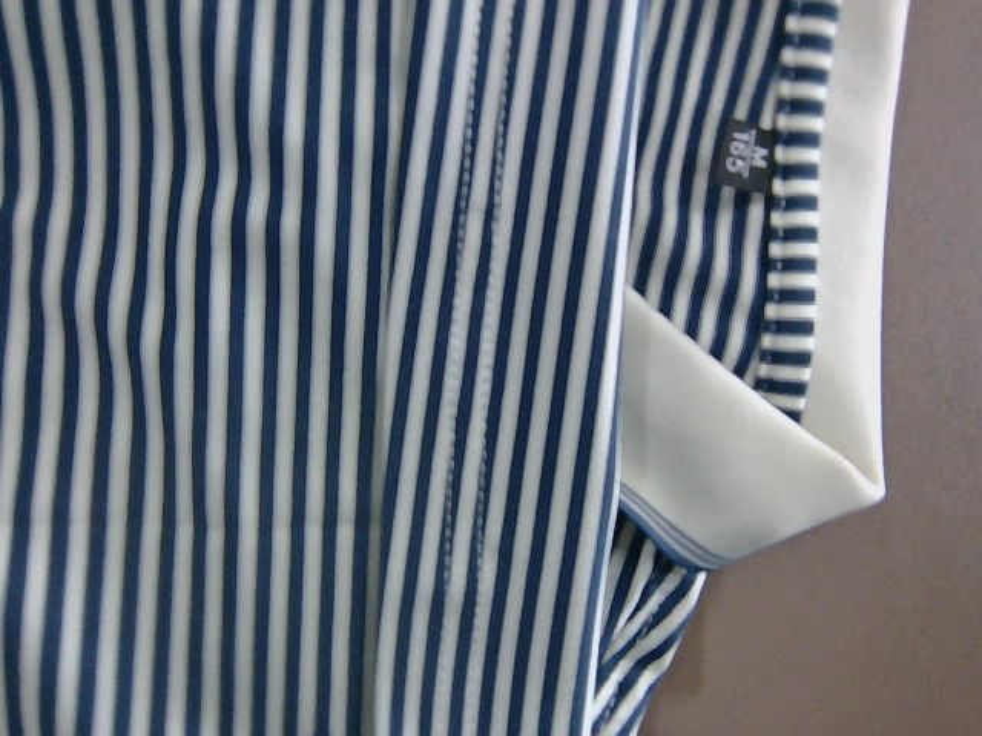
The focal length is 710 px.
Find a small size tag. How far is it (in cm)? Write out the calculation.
Location: (744, 154)
Endpoints: (739, 187), (752, 126)
Size in pixels = sqrt((752 - 739)**2 + (187 - 126)**2) = 62 px
Actual size ~ 1.3 cm
Distance from the camera = focal length * actual size / size in pixels = 710 * 1.3 / 62 = 14.9 cm
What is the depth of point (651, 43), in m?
0.149
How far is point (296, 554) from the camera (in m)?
0.142
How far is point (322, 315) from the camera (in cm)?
13.9
